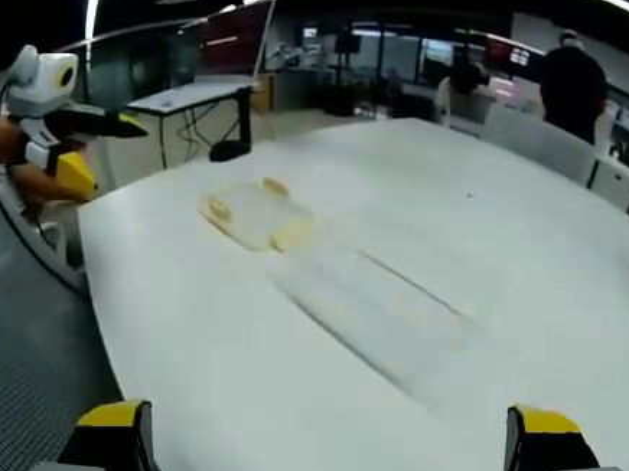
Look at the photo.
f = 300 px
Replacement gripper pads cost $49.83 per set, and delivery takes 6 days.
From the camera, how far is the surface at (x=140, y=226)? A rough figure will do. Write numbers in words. forty-one centimetres
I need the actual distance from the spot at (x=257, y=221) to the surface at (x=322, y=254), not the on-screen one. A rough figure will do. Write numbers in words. eleven centimetres
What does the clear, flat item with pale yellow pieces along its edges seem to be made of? Clear plastic
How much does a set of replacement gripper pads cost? A set of replacement gripper pads costs $49.83.
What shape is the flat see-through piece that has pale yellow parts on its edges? It is roughly rectangular and flat.
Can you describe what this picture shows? A robot's view of a large white table with clear, flat items on it, with another robot arm at the left and people in a workspace behind.
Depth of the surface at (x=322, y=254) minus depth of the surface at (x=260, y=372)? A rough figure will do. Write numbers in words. thirteen centimetres
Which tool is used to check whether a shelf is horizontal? A spirit level
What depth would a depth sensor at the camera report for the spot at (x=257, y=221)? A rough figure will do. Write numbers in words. forty-one centimetres
